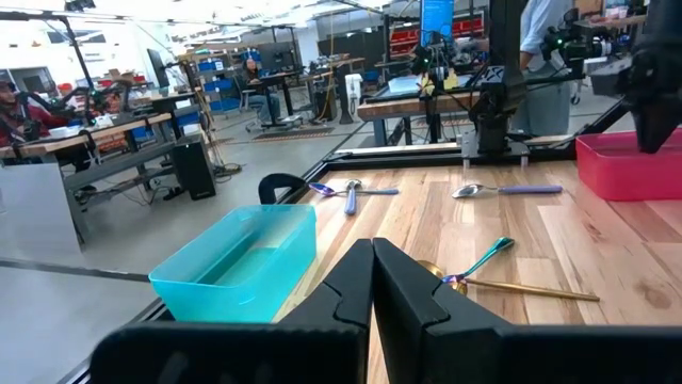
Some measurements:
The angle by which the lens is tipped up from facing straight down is 68 deg.
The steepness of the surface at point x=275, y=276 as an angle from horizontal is 86 deg.
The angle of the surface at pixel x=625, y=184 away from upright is 3 deg.
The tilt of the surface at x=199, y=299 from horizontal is 87 deg.
